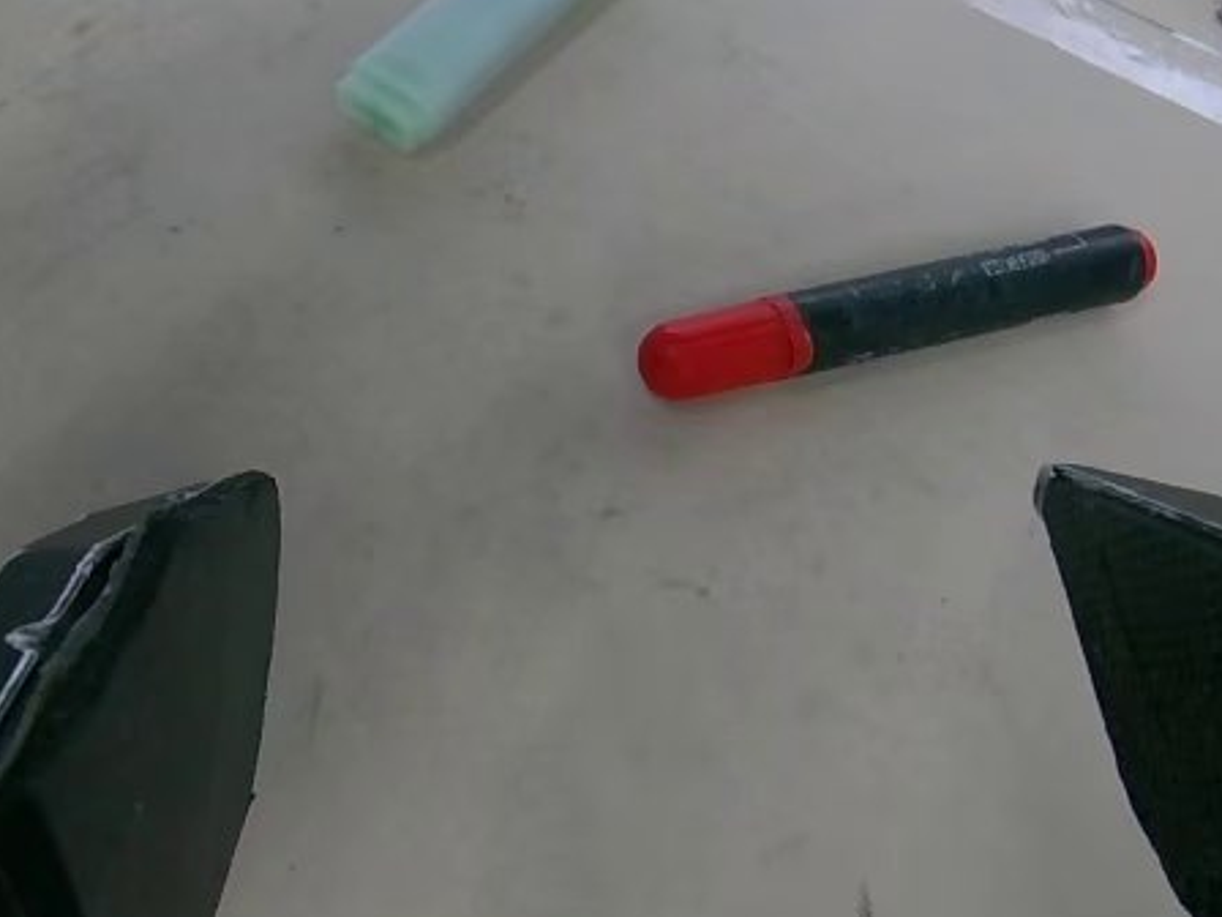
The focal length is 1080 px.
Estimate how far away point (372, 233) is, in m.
0.225
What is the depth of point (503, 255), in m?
0.225
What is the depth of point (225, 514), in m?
0.087
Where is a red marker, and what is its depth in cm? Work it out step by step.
Position in the image: (781, 337)
Opposite edges: (889, 273), (906, 350)
Size in the image = √((906 − 889)² + (350 − 273)²) = 79 px
Physical size ≈ 1.6 cm
Distance from the camera = focal length × physical size / size in the image = 1080 × 1.6 / 79 = 21.9 cm
